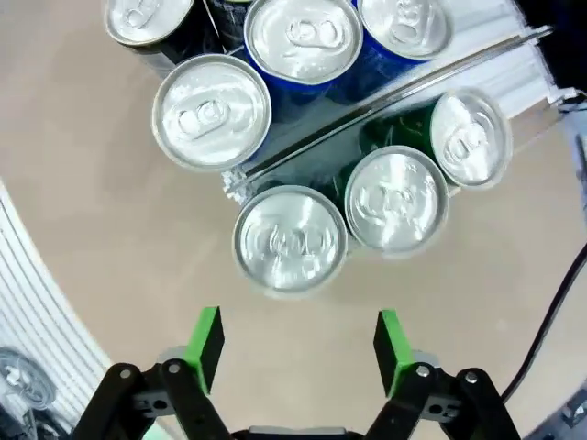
Find the distance between the surface at 269,71 and the camera. Answer in millimetres.
130mm

what is distance between the green cans at 291,238 and the surface at 150,106
Answer in millimetres.
200mm

Camera-wise, the surface at 460,346 or the surface at 486,115, which is closer?
the surface at 486,115

Is the green cans at 291,238 set back farther from the camera than the surface at 360,304?
no

Let me know the depth of the surface at 556,263. Answer in millimetres.
324mm

From where this photo was taken, how far away is the surface at 266,404? Answer in millimetres.
331mm

how far apart the surface at 556,263 and the surface at 269,71
Answer in millimetres.
412mm

What depth does the camera see the surface at 150,106 at? Answer in millimetres.
260mm

